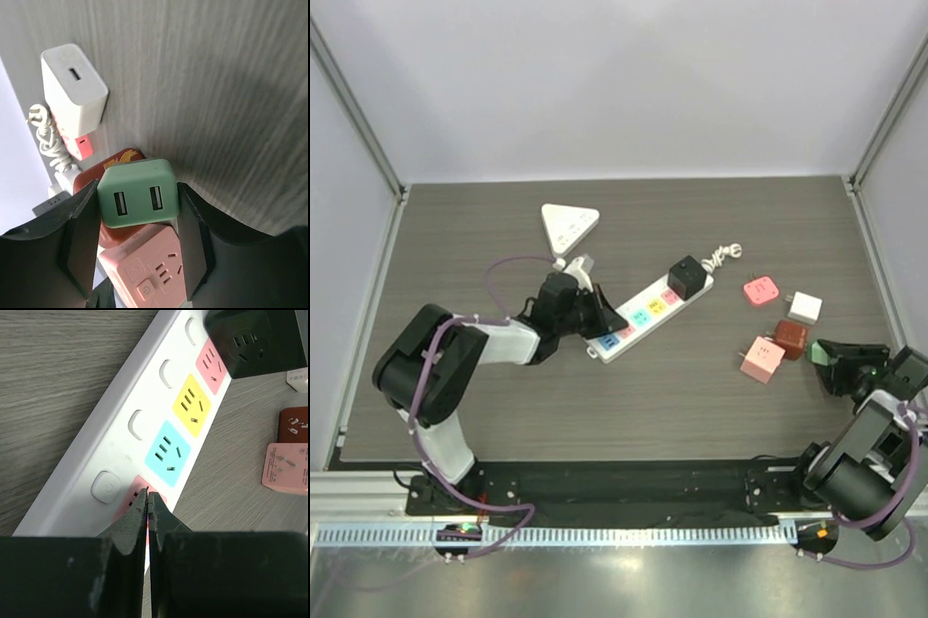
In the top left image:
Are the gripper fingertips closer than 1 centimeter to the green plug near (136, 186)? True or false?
False.
